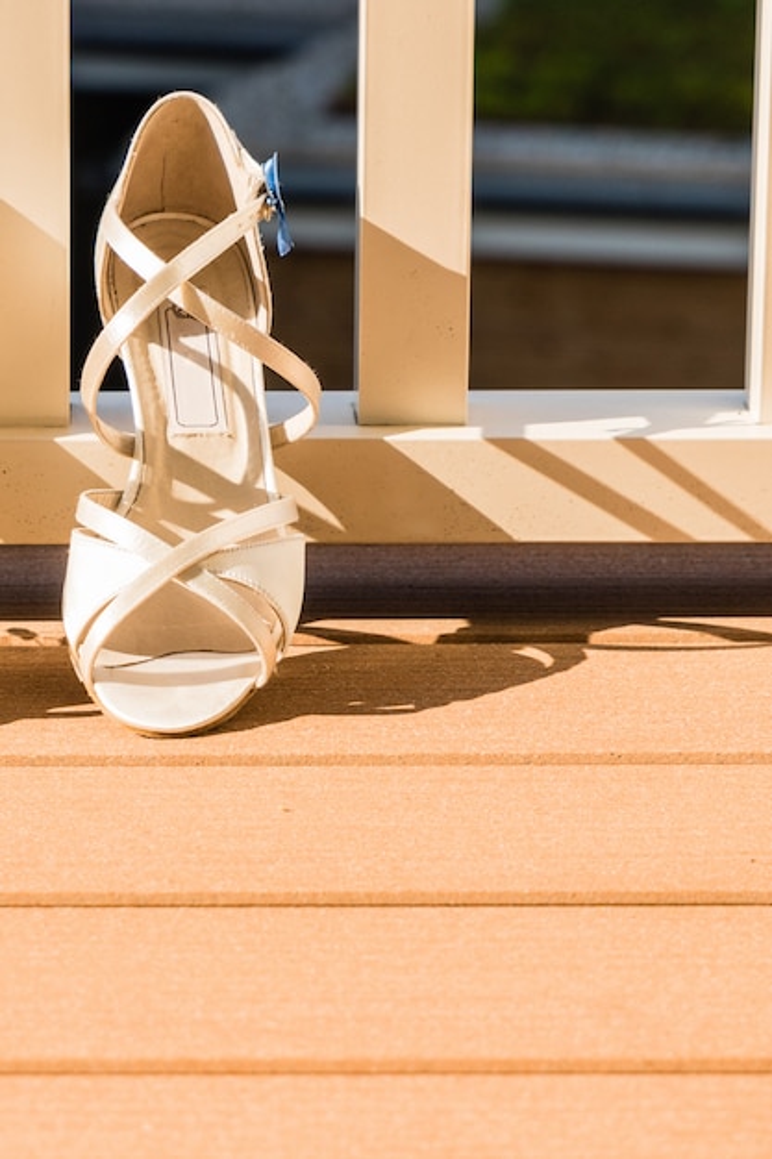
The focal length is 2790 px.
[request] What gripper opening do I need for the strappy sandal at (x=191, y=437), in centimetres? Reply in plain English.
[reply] To grasp the strappy sandal at (x=191, y=437), the gripper must open about 7.0 cm.
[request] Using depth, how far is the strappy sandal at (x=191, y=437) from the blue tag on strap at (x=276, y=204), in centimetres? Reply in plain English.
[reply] The strappy sandal at (x=191, y=437) and the blue tag on strap at (x=276, y=204) sit about 9.6 cm from each other.
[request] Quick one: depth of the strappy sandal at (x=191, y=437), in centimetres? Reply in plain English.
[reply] The camera is separated from the strappy sandal at (x=191, y=437) by 101.7 cm.
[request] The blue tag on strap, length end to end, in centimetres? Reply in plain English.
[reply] Measured along its longest side, the blue tag on strap is about 3.5 cm.
